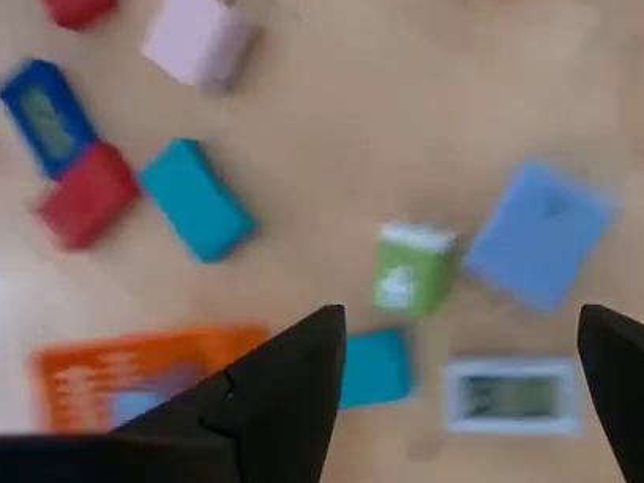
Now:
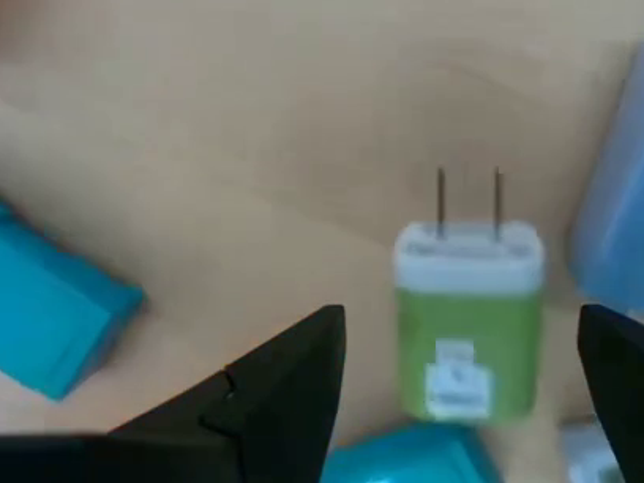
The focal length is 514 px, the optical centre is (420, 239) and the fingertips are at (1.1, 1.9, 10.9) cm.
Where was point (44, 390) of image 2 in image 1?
[201, 256]
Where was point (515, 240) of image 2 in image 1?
[441, 231]
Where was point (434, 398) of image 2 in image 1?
[384, 294]
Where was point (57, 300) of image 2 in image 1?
[221, 212]
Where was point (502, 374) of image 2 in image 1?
[421, 286]
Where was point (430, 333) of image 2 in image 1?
[388, 262]
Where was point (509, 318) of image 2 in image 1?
[426, 261]
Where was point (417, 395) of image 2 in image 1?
[376, 292]
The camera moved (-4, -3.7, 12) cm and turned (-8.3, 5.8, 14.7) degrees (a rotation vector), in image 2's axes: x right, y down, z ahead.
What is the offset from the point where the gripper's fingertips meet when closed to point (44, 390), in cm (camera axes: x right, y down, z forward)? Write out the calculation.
Same point in image 1: (201, 256)
Lens distortion: small
Without the rotation = (201, 256) rotated by (8.3, -5.8, -14.7) degrees = (140, 246)
Shift in y = 246 − 390 = -144 px
Pixels from centre = 246 − 239 = 7 px
Depth = (focal length × move down − pixels from centre × move ahead) / shift = (514 × (-3.7) − 7 × 12) / (-144) = (-1901.8 − 84) / (-144) = -1985.8 / (-144) = 13.8 cm
Right of the camera = (x − centre x) × depth / focal length = (44 − 420) × 13.8 / 514 = -10.1 cm
Down from the camera = (y − centre y) × depth / focal length = (390 − 239) × 13.8 / 514 = 4.1 cm
From the fingertips = (right, down, depth) − fingertips = (-10.1, 4.1, 13.8) − (1.1, 1.9, 10.9) = (-11.2, 2.2, 2.9) cm
Between the fingers? no
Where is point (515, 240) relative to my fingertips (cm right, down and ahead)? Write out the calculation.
Same point in image 1: (441, 231)
Lens distortion: small
Without the rotation = (441, 231) rotated by (8.3, -5.8, -14.7) degrees = (377, 158)
Shift in x = 377 − 515 = -138 px
Pixels from centre = 377 − 420 = -43 px
Depth = (focal length × move right − pixels from centre × move ahead) / shift = (514 × (-4) − (-43) × 12) / (-138) = (-2056 − (-516)) / (-138) = -1540 / (-138) = 11.2 cm
Right of the camera = (x − centre x) × depth / focal length = (515 − 420) × 11.2 / 514 = 2.1 cm
Down from the camera = (y − centre y) × depth / focal length = (240 − 239) × 11.2 / 514 = 0.0 cm
From the fingertips = (right, down, depth) − fingertips = (2.1, 0.0, 11.2) − (1.1, 1.9, 10.9) = (1.0, -1.9, 0.3) cm
Between the fingers? maybe
